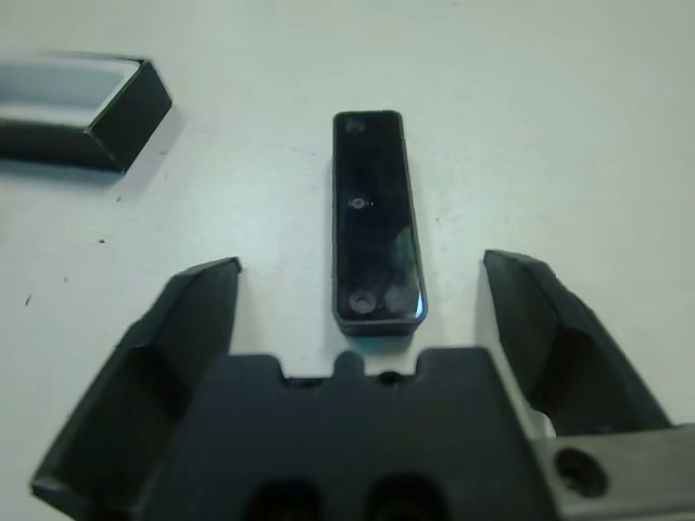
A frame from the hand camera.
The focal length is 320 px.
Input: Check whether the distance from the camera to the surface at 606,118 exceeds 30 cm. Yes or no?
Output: No
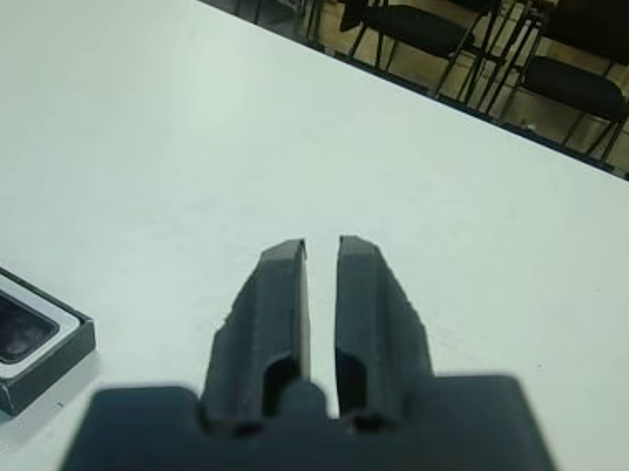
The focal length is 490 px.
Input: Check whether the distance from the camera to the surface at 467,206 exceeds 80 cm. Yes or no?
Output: No
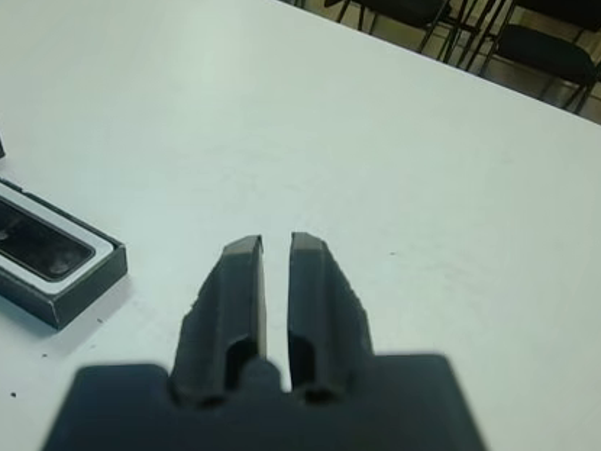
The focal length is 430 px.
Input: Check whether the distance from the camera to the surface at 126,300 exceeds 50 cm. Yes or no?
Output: No
